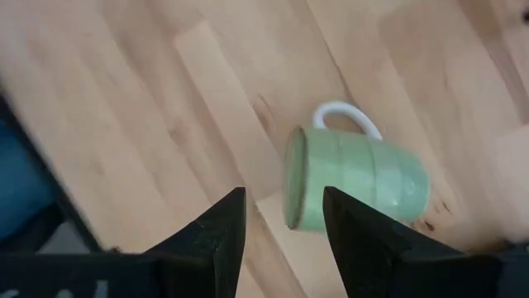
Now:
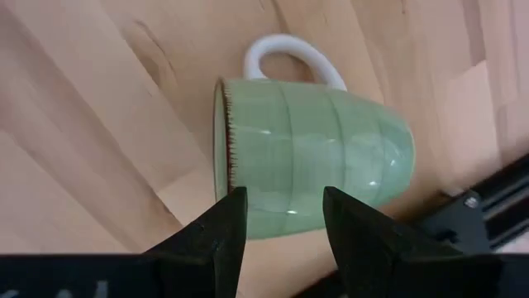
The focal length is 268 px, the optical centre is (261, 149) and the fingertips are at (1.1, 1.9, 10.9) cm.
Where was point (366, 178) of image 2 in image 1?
[389, 199]
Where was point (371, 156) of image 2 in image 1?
[394, 185]
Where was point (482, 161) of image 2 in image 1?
out of view
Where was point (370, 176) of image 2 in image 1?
[392, 199]
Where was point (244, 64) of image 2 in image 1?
[313, 118]
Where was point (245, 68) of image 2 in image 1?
[313, 121]
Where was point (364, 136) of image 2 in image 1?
[389, 171]
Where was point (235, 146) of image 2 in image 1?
[309, 166]
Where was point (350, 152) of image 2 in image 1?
[379, 181]
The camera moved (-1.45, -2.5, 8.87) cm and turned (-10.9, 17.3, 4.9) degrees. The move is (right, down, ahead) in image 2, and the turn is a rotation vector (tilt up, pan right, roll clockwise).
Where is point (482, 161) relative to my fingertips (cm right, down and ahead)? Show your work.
Same point in image 1: out of view, so can't triangulate
Depth by eye ≈ 26.1 cm
Right of the camera ≈ 21.8 cm
Down from the camera ≈ 1.1 cm
From the fingertips = (right, down, depth) - fingertips = (21.8, 1.1, 26.1) - (1.1, 1.9, 10.9) = (20.7, -0.8, 15.2) cm
Between the fingers? no
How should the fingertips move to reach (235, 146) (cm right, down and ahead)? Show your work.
Same point in image 1: (309, 166)
Lens distortion: small
With the camera's turn undone = (309, 166) rotated by (10.9, -17.3, -4.9) degrees = (226, 114)
Shift in y = 114 - 146 = -32 px
Pixels from centre = 114 - 149 = -35 px
Depth = (focal length * move down - pixels from centre * move ahead) / shift = (268 * (-2.5) - (-35) * 8.87) / (-32) = (-670 - (-310.45)) / (-32) = -359.55 / (-32) = 11.2 cm
Right of the camera = (x - centre x) * depth / focal length = (235 - 261) * 11.2 / 268 = -1.1 cm
Down from the camera = (y - centre y) * depth / focal length = (146 - 149) * 11.2 / 268 = -0.1 cm
From the fingertips = (right, down, depth) - fingertips = (-1.1, -0.1, 11.2) - (1.1, 1.9, 10.9) = (-2.2, -2.0, 0.3) cm
Between the fingers? maybe
